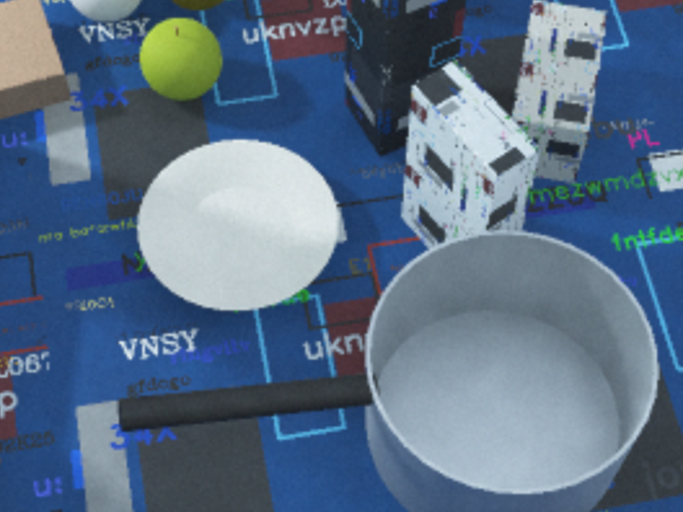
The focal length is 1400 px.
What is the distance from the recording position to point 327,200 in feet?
3.696

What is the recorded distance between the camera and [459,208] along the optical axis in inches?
40.70

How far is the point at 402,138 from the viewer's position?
3.819 feet

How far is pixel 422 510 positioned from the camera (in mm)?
991

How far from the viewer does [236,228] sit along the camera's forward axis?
113.1 centimetres

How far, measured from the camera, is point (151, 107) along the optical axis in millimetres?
1196

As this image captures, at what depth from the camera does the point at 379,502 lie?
1019 millimetres

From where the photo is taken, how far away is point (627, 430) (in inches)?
39.79
